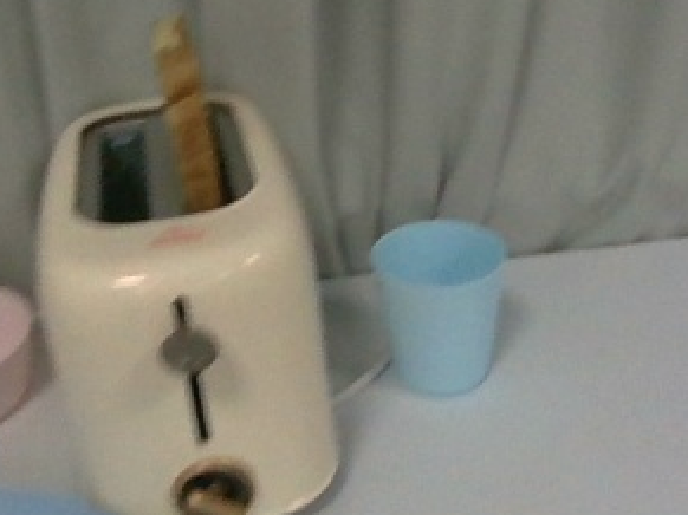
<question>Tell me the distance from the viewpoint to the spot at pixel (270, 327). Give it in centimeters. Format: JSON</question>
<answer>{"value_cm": 42}</answer>
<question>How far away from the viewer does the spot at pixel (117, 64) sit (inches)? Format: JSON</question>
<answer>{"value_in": 22}</answer>
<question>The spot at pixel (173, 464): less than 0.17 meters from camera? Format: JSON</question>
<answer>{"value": false}</answer>
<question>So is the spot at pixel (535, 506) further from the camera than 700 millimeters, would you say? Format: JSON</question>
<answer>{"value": false}</answer>
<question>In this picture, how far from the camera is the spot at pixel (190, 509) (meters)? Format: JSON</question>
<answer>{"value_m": 0.44}</answer>
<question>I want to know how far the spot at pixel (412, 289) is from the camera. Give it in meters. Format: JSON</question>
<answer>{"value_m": 0.52}</answer>
